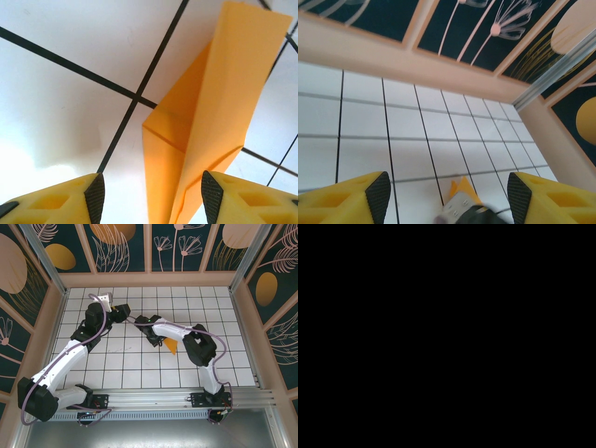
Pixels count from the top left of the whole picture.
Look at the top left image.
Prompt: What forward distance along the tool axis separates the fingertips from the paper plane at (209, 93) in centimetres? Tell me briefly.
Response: It's 6 cm.

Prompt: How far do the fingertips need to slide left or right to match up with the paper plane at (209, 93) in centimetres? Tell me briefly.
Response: Something like 4 cm to the right.

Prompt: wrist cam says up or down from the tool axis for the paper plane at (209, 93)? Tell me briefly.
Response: Move the hand up.

